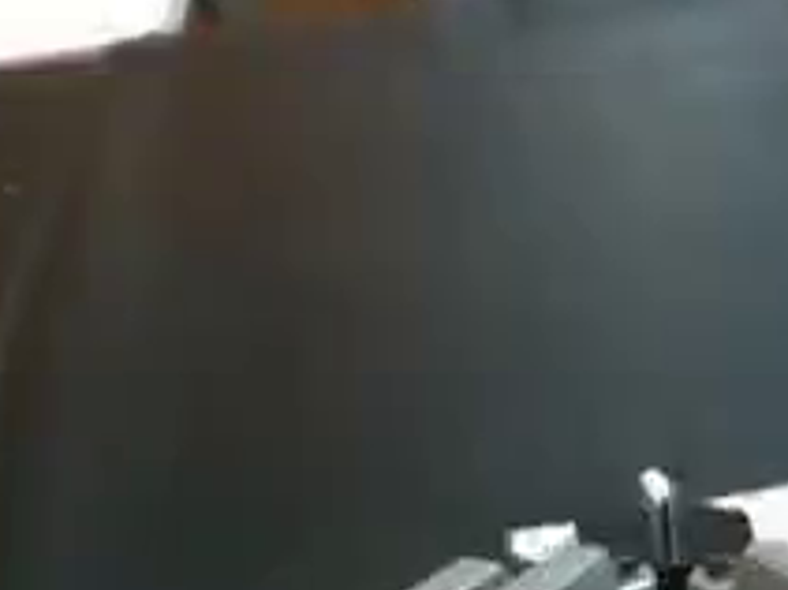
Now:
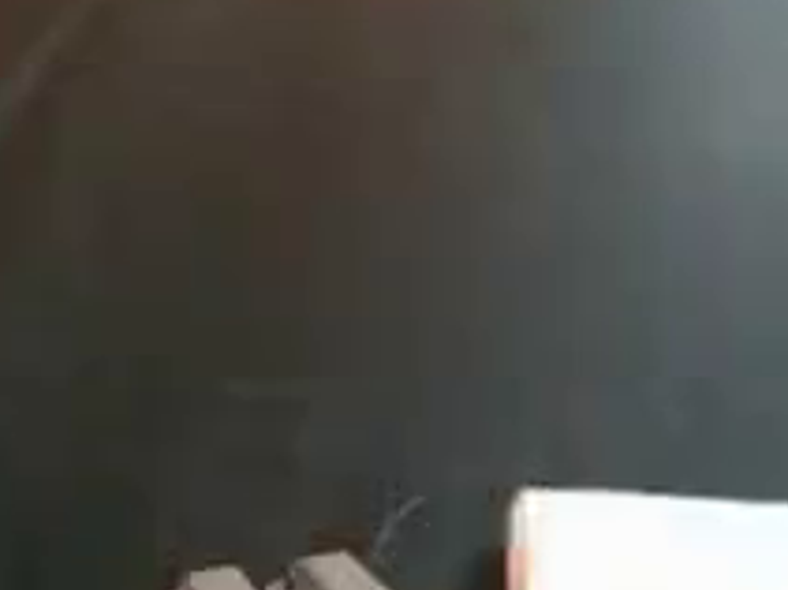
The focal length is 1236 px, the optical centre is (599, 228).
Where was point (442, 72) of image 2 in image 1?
[378, 214]
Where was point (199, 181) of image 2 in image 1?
[193, 383]
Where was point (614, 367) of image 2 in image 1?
[596, 457]
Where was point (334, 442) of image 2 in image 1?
out of view
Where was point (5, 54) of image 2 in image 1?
out of view
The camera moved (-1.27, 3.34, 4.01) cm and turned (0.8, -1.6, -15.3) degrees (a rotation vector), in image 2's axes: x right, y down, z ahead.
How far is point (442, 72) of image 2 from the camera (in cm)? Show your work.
Same point in image 1: (378, 214)
Lens distortion: small
With the camera's turn undone = (378, 214) rotated by (-0.8, 1.6, 15.3) degrees = (422, 178)
Parallax in y = 178 - 72 = 106 px
Pixels from centre = 178 - 228 = -50 px
Depth = (focal length × move down - pixels from centre × move ahead) / parallax = (1236 × 3.34 - (-50) × 4.01) / 106 = (4128.24 - (-200.5)) / 106 = 4328.74 / 106 = 40.8 cm
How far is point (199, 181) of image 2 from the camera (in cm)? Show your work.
Same point in image 1: (193, 383)
Lens distortion: small
With the camera's turn undone = (193, 383) rotated by (-0.8, 1.6, 15.3) degrees = (202, 292)
Parallax in y = 292 - 181 = 111 px
Pixels from centre = 292 - 228 = 64 px
Depth = (focal length × move down - pixels from centre × move ahead) / parallax = (1236 × 3.34 - 64 × 4.01) / 111 = (4128.24 - 256.64) / 111 = 3871.6 / 111 = 34.9 cm
